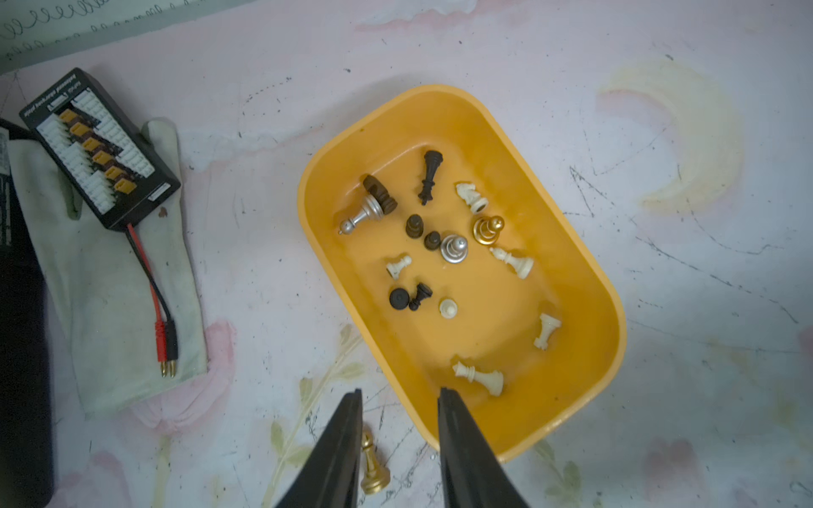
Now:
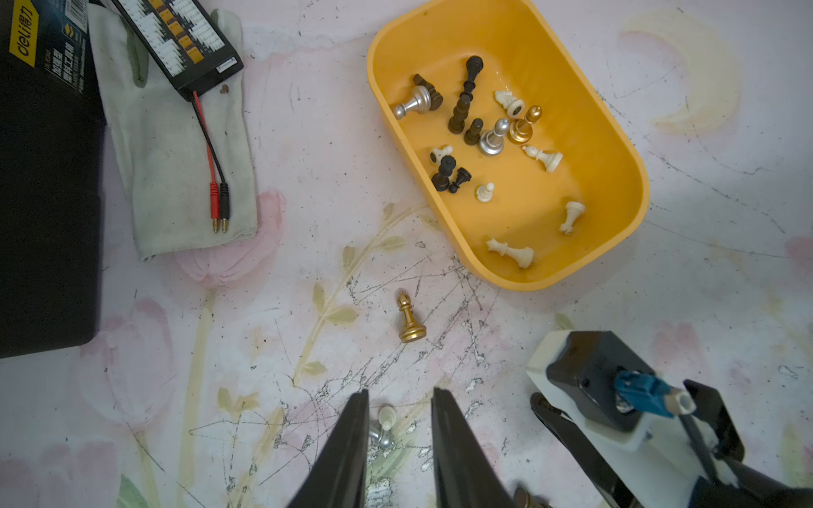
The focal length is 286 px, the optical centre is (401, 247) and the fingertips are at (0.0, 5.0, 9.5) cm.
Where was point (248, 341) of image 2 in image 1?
[207, 490]
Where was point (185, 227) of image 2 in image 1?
[130, 379]
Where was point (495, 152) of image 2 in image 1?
[458, 261]
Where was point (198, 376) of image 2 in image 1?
out of view
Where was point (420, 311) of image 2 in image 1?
[385, 446]
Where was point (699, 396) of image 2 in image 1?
out of view
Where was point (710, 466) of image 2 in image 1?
out of view
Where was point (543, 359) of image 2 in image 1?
out of view
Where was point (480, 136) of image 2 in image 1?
[440, 242]
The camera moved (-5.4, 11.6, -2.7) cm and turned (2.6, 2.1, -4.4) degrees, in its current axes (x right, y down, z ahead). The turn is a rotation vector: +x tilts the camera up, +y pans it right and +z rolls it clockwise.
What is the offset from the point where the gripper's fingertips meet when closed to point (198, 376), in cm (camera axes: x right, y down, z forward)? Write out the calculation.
In image 1: out of view, so can't triangulate
Estimated depth: about 25.4 cm
Right of the camera: about -18.0 cm
Down from the camera: about 10.8 cm
From the fingertips = (right, down, depth) - fingertips = (-18.0, 10.8, 25.4) - (0.0, 5.0, 9.5) = (-18.0, 5.8, 15.9) cm
Would closing now pinch that exact spot? no
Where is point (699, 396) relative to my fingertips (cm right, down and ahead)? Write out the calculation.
In image 1: out of view, so can't triangulate
Estimated depth: about 15.9 cm
Right of the camera: about 16.7 cm
Down from the camera: about 7.8 cm
From the fingertips = (right, down, depth) - fingertips = (16.7, 7.8, 15.9) - (0.0, 5.0, 9.5) = (16.7, 2.8, 6.4) cm
Would closing now pinch that exact spot? no
